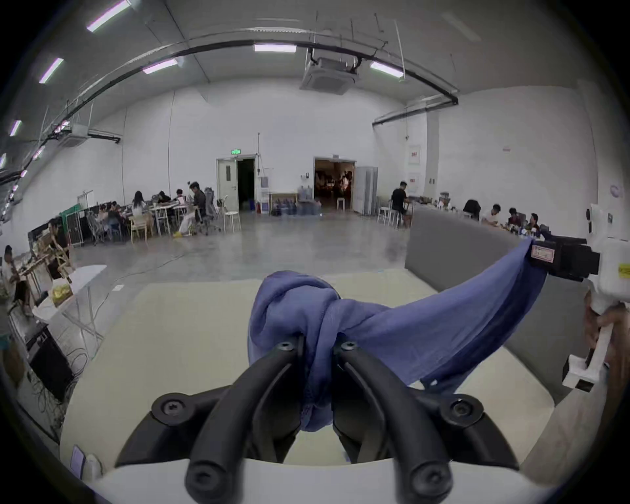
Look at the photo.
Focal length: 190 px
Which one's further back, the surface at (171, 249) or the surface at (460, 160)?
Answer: surface at (460, 160)
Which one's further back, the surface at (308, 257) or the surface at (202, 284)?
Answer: surface at (308, 257)
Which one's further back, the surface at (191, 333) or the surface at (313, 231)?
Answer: surface at (313, 231)
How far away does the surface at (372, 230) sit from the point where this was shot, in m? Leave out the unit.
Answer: 4.68
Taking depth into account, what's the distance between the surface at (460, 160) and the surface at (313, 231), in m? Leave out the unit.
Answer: 5.94
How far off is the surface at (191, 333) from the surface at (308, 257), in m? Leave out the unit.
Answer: 2.43
